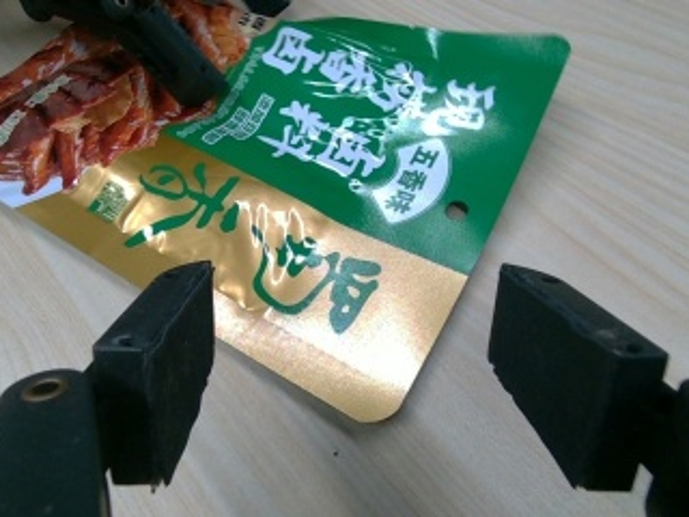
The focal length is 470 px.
If I'm looking through this camera, how far away is point (616, 117)?
20.6 cm
Which is at less depth: point (169, 255) or point (664, 436)?
point (664, 436)
Point (237, 74): more than 30 cm from the lens or not? (Y/N)
N
Let me know the depth of point (552, 42).
19.6 cm
